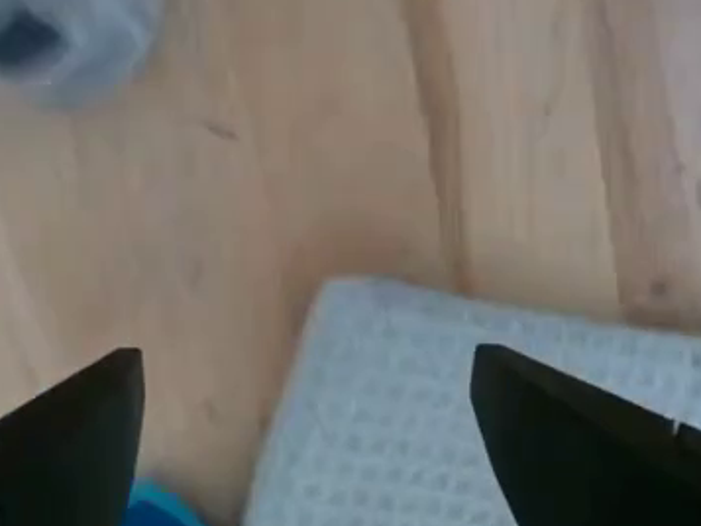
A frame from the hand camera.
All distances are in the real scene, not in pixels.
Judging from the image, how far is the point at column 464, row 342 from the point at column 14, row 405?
0.131 m

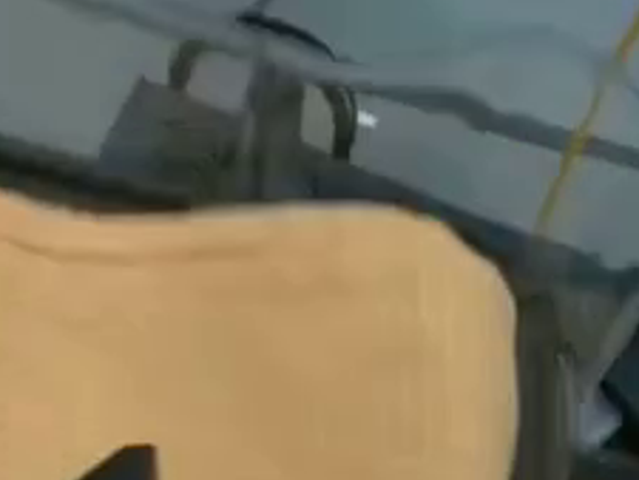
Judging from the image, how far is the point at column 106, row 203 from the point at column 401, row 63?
1.562 m

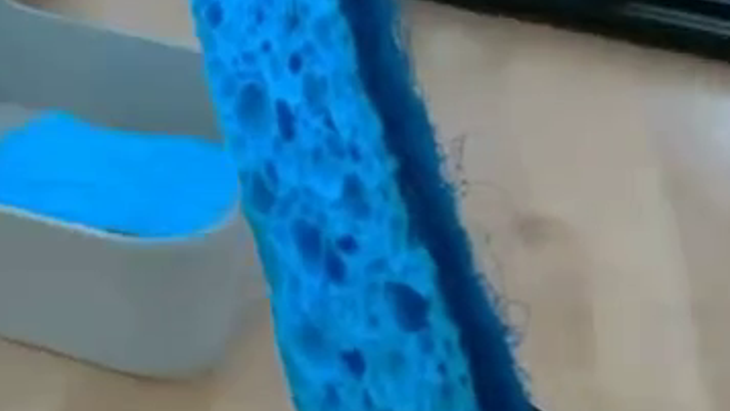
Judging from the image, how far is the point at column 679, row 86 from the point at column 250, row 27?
0.465 m

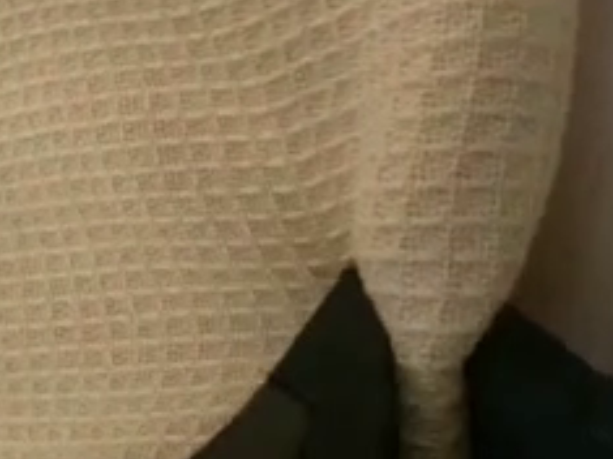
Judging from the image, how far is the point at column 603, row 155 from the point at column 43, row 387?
0.084 m

